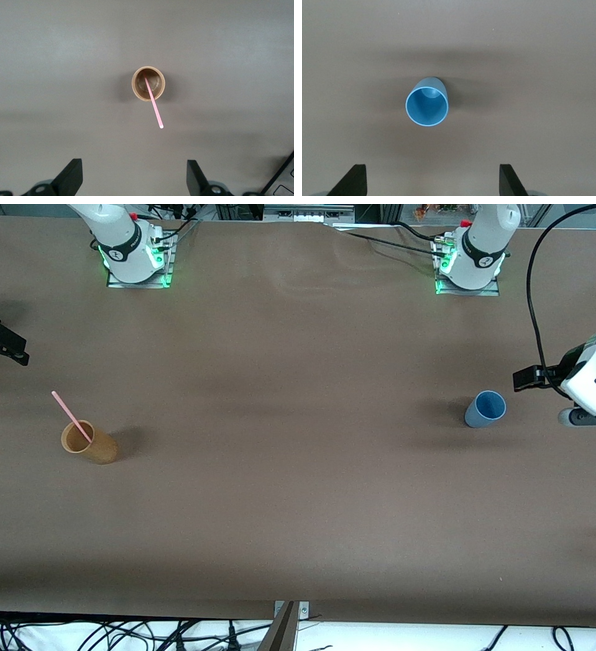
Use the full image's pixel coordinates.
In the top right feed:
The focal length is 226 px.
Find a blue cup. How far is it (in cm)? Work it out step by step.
Pixel: (426, 106)
Endpoints: (427, 77), (427, 126)
Apparent size = 126 - 77 = 49 px
Actual size ≈ 10.0 cm
Depth = focal length * actual size / apparent size = 226 * 10.0 / 49 = 46.1 cm
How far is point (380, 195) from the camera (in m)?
0.61
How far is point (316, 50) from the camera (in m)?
0.47
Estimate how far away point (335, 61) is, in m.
0.48
